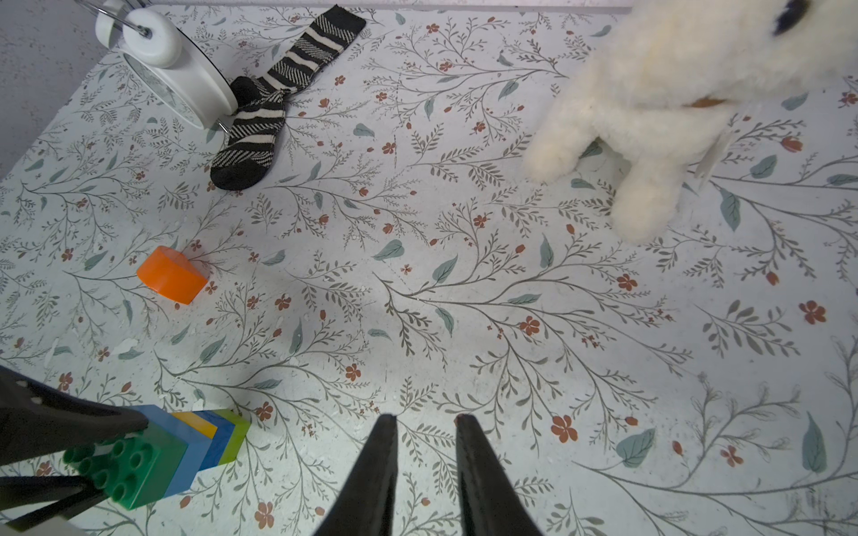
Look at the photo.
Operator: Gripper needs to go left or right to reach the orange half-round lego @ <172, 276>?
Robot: left
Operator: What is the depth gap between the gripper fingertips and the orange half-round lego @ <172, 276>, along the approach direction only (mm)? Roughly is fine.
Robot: 210
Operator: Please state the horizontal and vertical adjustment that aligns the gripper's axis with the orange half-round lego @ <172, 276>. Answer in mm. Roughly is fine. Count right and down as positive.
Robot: -267, 64
